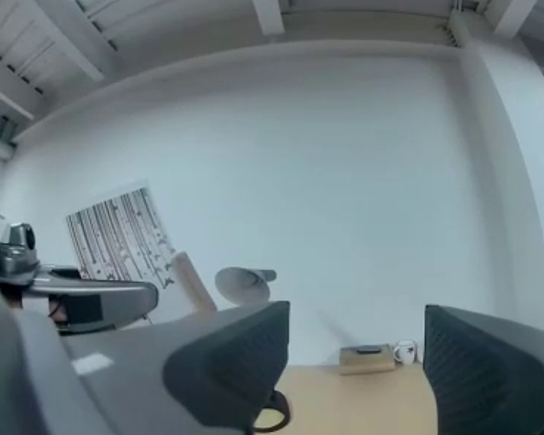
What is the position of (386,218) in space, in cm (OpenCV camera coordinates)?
(53.0, 1.3, 94.8)

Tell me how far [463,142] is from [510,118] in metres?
0.298

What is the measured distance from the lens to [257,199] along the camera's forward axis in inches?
45.84

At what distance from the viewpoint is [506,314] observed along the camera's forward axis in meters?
0.657

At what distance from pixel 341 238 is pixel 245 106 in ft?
3.207

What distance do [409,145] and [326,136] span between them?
17.93 inches

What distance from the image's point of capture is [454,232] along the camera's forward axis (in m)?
0.828

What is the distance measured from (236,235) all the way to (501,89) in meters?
1.641

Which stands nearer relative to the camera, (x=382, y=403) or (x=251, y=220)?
(x=382, y=403)

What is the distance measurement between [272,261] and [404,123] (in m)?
1.026

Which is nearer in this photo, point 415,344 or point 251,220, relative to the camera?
point 415,344

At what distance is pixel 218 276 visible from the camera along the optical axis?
55.4 cm

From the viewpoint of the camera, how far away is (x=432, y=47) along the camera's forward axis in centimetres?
97.1

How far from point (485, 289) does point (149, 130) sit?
224.9cm

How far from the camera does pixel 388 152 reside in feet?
3.314

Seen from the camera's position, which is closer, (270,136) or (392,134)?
(392,134)

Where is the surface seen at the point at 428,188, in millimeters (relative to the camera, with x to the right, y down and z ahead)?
(760, -142, 911)

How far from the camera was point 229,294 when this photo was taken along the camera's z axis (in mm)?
606

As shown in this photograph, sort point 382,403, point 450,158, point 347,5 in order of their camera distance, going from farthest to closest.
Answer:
1. point 347,5
2. point 450,158
3. point 382,403

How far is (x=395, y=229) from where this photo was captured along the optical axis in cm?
92.5

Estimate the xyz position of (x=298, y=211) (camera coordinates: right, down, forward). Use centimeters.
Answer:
(12.5, -2.8, 108.6)

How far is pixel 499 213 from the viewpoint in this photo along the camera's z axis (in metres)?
0.758

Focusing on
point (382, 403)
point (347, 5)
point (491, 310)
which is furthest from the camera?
point (347, 5)
